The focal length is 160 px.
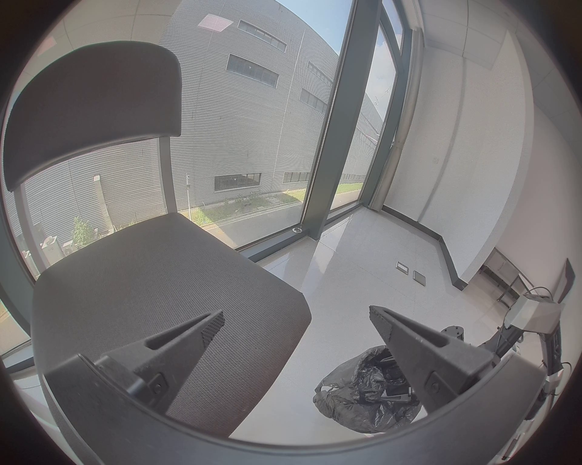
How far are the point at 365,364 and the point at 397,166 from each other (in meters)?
2.426

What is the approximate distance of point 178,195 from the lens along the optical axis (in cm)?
47.1

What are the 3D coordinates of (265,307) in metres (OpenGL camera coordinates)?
(-0.029, -0.088, -0.174)

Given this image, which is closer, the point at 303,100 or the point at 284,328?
the point at 284,328

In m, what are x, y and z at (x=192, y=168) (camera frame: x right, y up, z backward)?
(-0.337, 0.223, -0.464)

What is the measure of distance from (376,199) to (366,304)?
1906 millimetres

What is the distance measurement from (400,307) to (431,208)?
1.992 m

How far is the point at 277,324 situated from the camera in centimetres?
16.0

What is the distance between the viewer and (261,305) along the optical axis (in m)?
0.175

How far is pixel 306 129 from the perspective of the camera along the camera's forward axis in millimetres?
770

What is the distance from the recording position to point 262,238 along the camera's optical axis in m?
0.943

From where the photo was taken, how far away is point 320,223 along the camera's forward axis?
1.093 m

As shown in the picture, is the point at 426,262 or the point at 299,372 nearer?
the point at 299,372

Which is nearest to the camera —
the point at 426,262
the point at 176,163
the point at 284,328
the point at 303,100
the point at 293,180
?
the point at 284,328

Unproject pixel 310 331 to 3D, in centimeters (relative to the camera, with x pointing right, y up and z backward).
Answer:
(8.0, -40.5, -57.4)

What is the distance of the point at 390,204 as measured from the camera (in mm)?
2235

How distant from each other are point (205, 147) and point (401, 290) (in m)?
1.294

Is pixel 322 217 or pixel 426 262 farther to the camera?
pixel 426 262

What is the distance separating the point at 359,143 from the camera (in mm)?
1354

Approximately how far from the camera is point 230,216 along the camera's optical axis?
69.7 centimetres

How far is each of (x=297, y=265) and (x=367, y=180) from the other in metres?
1.950

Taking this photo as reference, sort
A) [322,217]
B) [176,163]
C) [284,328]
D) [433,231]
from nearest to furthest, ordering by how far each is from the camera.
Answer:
1. [284,328]
2. [176,163]
3. [322,217]
4. [433,231]

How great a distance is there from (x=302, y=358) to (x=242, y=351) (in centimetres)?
49.6
